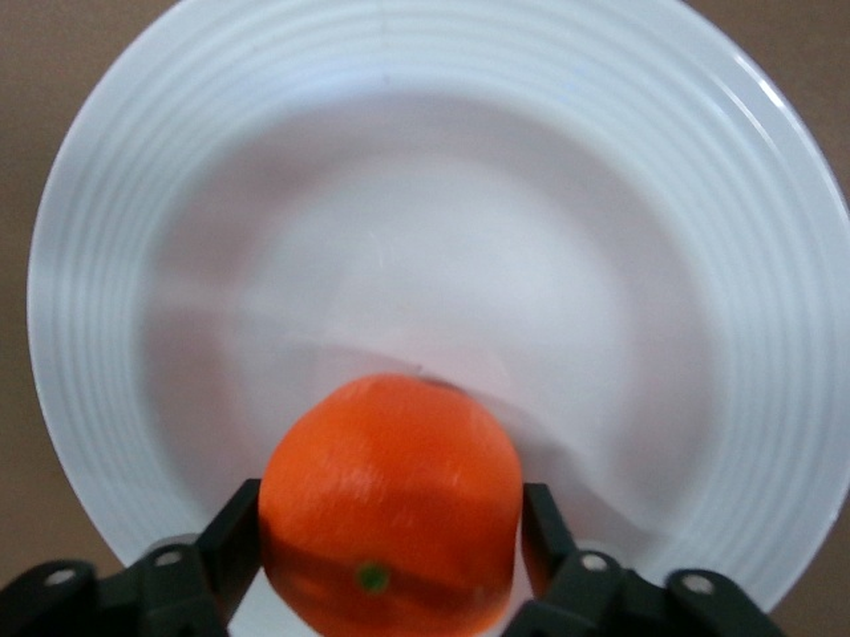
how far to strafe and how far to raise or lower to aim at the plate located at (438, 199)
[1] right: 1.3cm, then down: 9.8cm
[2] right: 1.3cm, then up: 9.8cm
[2]
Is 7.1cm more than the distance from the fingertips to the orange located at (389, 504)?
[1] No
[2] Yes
[2]
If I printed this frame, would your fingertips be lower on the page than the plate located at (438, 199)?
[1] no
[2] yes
[2]
